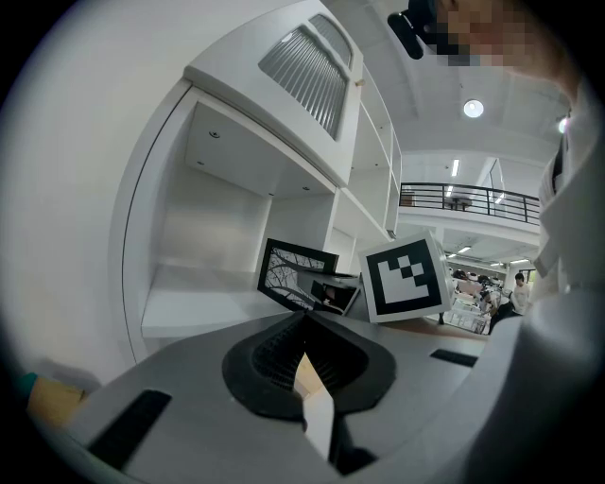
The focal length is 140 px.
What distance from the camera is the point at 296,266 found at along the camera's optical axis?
24.3 centimetres

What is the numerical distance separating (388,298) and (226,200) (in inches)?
15.28

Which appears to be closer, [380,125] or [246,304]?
[246,304]

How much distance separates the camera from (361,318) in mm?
113

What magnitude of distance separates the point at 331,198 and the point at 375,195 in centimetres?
45.0

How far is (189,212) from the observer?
27.5cm

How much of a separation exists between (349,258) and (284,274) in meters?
0.759

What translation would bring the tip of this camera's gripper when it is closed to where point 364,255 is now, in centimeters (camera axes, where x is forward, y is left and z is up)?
(1.2, -4.6, 4.1)

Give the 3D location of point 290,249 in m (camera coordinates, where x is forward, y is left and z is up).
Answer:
(0.255, 0.024, -0.014)

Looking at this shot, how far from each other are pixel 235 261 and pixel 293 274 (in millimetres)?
222

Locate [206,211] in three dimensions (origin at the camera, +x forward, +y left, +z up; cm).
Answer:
(30.5, 23.7, 7.4)

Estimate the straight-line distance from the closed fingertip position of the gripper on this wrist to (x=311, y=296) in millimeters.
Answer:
77

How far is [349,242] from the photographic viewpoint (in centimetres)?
89.6

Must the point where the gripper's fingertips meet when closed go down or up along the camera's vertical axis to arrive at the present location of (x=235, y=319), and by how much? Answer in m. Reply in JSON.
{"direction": "down", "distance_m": 0.051}

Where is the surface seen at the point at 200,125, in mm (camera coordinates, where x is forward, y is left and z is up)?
(123, 126, 143)

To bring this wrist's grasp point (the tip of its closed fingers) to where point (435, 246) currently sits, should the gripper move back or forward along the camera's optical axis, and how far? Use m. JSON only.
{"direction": "back", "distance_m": 0.023}

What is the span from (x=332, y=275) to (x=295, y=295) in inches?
2.92

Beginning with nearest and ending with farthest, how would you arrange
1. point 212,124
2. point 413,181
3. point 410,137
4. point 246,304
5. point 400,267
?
point 400,267, point 212,124, point 246,304, point 410,137, point 413,181

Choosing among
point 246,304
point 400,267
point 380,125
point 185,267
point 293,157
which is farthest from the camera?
point 380,125

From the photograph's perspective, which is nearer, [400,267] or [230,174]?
[400,267]

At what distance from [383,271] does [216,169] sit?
34.5 cm

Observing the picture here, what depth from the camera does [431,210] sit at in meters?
3.062

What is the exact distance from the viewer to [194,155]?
0.661ft

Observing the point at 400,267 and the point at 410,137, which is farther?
the point at 410,137

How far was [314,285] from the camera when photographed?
179mm

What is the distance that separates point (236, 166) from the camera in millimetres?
236

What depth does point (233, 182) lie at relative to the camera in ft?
1.078
